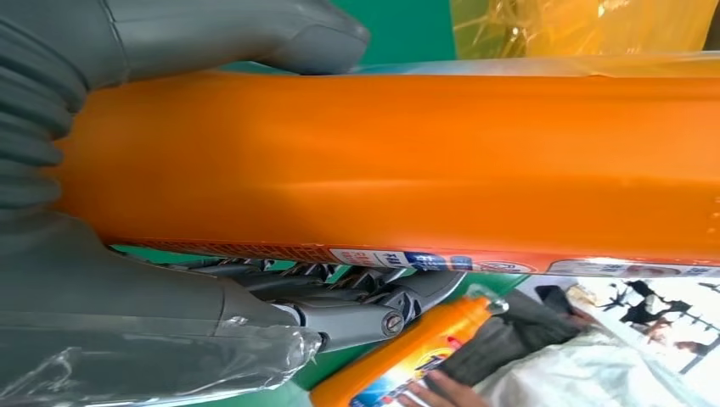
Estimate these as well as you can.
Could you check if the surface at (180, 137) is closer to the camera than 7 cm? Nope.
